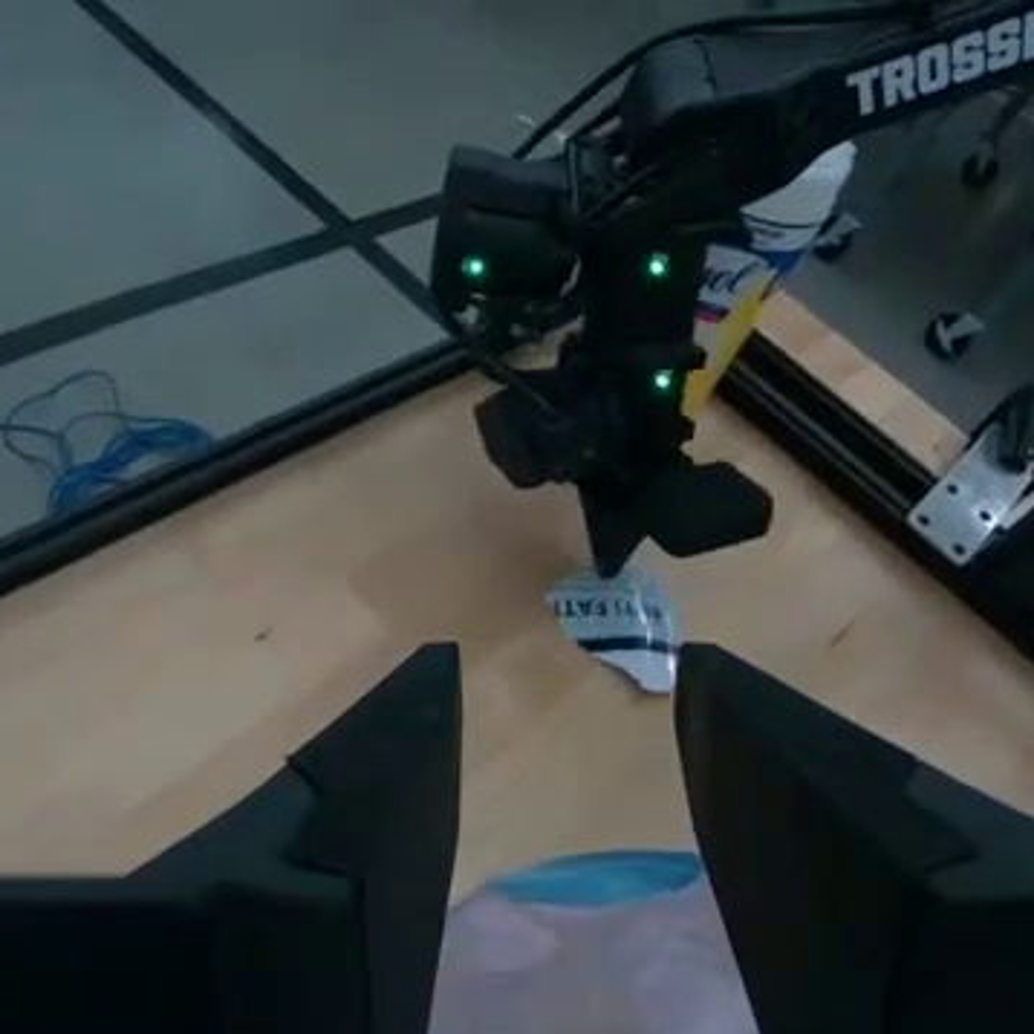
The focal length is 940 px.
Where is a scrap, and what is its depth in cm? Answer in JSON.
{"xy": [616, 625], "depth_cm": 54.6}
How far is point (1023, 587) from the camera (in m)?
0.626
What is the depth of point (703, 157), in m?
0.390
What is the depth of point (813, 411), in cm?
71.9
